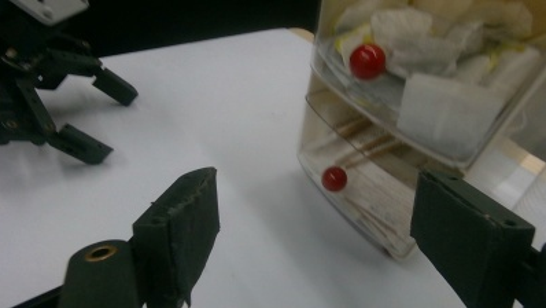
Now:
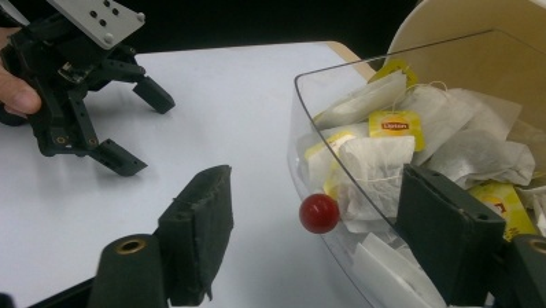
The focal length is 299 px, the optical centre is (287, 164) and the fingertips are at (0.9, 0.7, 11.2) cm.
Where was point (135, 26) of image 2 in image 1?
[78, 6]
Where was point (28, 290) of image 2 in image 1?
out of view
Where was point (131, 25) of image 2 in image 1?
[73, 4]
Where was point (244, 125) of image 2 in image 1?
[214, 106]
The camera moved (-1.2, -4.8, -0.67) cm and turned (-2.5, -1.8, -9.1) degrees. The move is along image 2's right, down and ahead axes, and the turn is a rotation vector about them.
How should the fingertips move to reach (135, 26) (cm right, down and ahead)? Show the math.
Match in image 1: (78, 6)
Lens distortion: small
Corrected for the turn = (78, 6) rotated by (2.5, 1.8, 9.1) degrees = (115, -39)
Shift in y = -39 - 26 = -65 px
Pixels from centre = -39 - 164 = -203 px
Depth = (focal length * move down - pixels from centre * move ahead) / shift = (299 * (-4.8) - (-203) * (-0.67)) / (-65) = (-1435.2 - 136.01) / (-65) = -1571.21 / (-65) = 24.2 cm
Right of the camera: about -12.4 cm
Down from the camera: about -11.3 cm
Offset = (right, down, depth) - fingertips = (-12.4, -11.3, 24.2) - (0.9, 0.7, 11.2) = (-13.3, -12.0, 13.0) cm
Between the fingers? no
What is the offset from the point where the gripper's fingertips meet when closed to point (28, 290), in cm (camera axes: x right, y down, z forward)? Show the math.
Match in image 1: out of view, so can't triangulate
Depth: about 19.5 cm
Right of the camera: about -17.1 cm
Down from the camera: about 8.3 cm
Offset = (right, down, depth) - fingertips = (-17.1, 8.3, 19.5) - (0.9, 0.7, 11.2) = (-18.0, 7.6, 8.3) cm
Between the fingers? no
